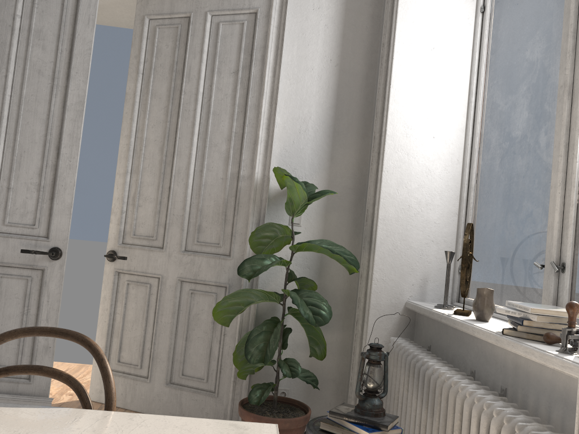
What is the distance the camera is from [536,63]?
227cm

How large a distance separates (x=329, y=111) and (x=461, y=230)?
110cm

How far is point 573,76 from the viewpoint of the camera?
6.38 feet

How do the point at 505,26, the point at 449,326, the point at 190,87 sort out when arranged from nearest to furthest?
the point at 449,326, the point at 505,26, the point at 190,87

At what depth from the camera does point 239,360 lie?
115 inches

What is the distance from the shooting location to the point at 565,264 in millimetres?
1874

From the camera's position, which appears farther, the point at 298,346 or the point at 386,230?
the point at 298,346

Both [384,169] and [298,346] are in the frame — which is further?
[298,346]

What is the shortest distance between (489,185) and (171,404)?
2317 millimetres

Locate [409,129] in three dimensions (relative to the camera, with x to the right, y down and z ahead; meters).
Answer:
(0.68, -0.52, 2.84)

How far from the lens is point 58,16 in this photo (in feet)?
10.2

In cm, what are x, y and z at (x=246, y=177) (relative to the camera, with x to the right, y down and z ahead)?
(-27, -27, 315)

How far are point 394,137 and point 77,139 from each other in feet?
6.28

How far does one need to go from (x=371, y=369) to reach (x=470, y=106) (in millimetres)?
1729

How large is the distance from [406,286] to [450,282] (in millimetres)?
254

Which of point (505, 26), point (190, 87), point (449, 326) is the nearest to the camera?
point (449, 326)

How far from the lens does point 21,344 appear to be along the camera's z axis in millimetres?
3009

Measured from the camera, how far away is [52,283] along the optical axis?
9.94 feet

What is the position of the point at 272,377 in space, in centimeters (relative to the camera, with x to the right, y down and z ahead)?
(-11, 96, 308)

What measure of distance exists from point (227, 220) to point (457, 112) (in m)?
1.52

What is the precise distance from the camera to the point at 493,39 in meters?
2.73

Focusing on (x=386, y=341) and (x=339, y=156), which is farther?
(x=339, y=156)

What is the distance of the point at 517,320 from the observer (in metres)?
1.72
